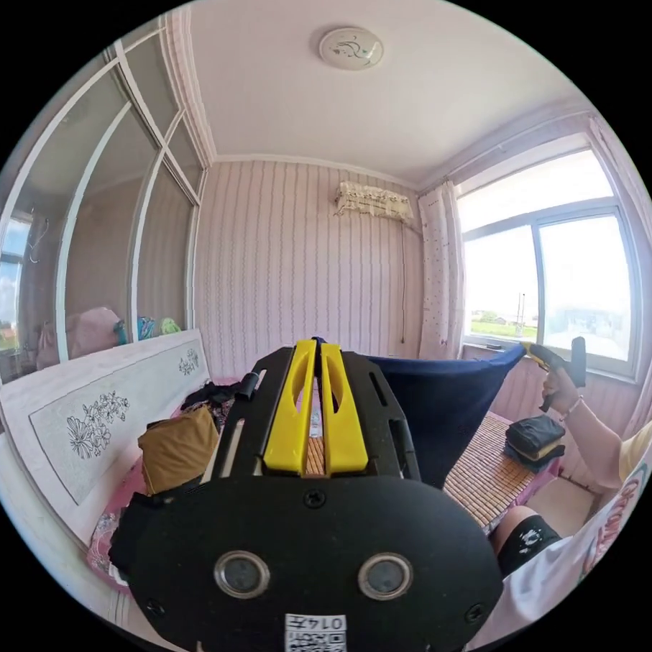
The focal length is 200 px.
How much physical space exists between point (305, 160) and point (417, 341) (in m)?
3.29

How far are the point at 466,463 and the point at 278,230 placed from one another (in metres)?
3.03

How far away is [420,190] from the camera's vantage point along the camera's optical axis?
2837mm

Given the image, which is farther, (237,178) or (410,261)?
(410,261)

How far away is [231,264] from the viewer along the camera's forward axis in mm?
2311

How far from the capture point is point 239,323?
245.8 centimetres

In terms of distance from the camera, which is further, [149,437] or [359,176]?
[359,176]

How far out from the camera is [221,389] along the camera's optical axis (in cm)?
200.9

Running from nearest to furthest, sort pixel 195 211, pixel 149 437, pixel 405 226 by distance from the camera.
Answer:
1. pixel 149 437
2. pixel 195 211
3. pixel 405 226

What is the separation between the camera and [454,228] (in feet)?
7.66

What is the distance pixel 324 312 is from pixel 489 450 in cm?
241.0

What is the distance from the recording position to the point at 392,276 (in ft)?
9.78

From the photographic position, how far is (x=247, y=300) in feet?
8.02

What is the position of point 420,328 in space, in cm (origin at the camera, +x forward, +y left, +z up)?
(324.5, -161.5, -2.1)

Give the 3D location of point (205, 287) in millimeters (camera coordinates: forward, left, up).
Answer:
(2257, 1493, 495)

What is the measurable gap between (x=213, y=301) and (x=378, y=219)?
256.6cm

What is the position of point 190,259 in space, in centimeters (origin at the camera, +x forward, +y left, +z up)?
(209.2, 164.2, 83.5)

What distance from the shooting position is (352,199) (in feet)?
7.88

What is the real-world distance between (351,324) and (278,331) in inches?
40.56

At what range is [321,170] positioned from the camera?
2.43 meters

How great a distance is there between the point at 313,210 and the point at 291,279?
0.99 meters

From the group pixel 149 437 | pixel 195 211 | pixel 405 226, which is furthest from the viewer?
pixel 405 226

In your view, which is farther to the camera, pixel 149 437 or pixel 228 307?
pixel 228 307
